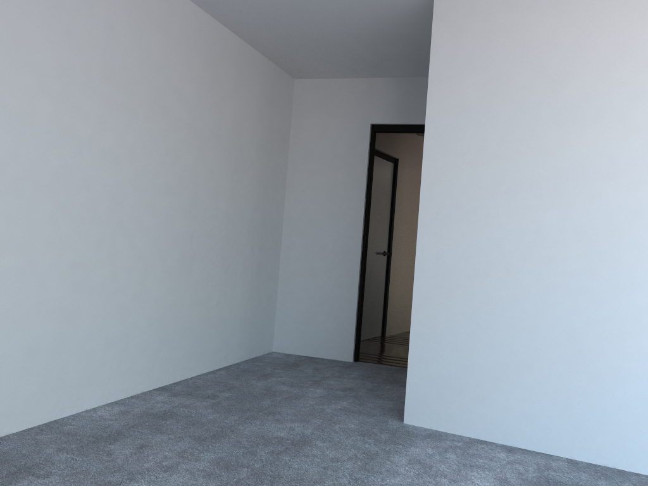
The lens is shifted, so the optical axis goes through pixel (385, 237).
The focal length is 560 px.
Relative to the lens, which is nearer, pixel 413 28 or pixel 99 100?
pixel 99 100

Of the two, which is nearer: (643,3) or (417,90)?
(643,3)

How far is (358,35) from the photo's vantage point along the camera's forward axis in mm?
3984

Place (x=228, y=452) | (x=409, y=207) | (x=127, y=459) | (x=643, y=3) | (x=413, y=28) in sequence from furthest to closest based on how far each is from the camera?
(x=409, y=207)
(x=413, y=28)
(x=643, y=3)
(x=228, y=452)
(x=127, y=459)

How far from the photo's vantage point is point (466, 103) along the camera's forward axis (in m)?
3.13

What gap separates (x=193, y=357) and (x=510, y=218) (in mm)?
2397

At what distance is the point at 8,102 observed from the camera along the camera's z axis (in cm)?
245

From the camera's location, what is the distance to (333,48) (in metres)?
4.27

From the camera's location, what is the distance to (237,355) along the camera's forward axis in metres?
4.46

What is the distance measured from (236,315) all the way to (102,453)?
6.60 feet

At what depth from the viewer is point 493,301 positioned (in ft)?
9.86

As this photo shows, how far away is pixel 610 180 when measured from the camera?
279 centimetres

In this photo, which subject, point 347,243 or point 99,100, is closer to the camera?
point 99,100

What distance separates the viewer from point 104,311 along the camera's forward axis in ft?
10.1

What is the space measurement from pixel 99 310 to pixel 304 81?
2880 mm

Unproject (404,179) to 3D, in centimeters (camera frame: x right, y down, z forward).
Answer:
(23, -70, 674)

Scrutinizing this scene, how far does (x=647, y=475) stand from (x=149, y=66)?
11.3 ft

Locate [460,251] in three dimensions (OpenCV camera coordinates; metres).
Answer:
(0.42, 0.08, 3.10)

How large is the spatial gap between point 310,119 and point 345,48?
3.19ft

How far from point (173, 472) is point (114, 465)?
0.25 metres

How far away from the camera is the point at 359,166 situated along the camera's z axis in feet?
16.1

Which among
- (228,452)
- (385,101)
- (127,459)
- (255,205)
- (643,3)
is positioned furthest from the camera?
(385,101)

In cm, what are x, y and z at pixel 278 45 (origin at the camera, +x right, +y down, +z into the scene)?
(-82, -148, 430)
